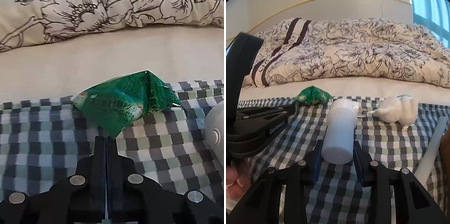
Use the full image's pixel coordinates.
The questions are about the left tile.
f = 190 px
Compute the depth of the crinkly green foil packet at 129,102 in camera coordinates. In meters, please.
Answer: 0.126 m
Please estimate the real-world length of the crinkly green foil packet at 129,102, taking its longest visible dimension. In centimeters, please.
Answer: 6.1 cm
